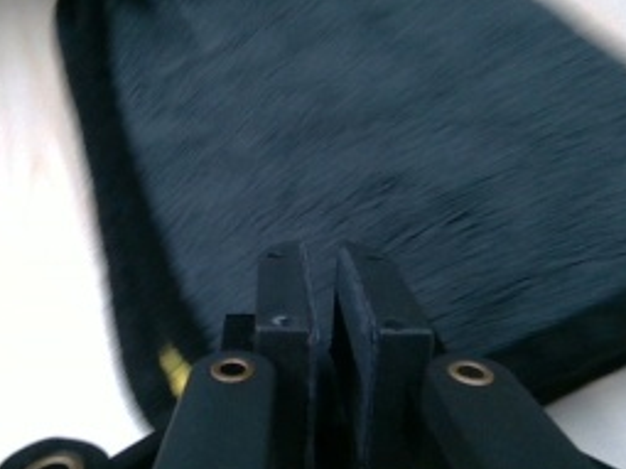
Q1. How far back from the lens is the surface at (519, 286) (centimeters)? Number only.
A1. 11

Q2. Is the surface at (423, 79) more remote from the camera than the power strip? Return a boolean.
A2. Not in view.

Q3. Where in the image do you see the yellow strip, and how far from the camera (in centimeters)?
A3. (173, 367), 12 cm

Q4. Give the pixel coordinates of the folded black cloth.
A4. (435, 136)

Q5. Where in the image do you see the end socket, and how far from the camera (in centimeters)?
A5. End socket not found.

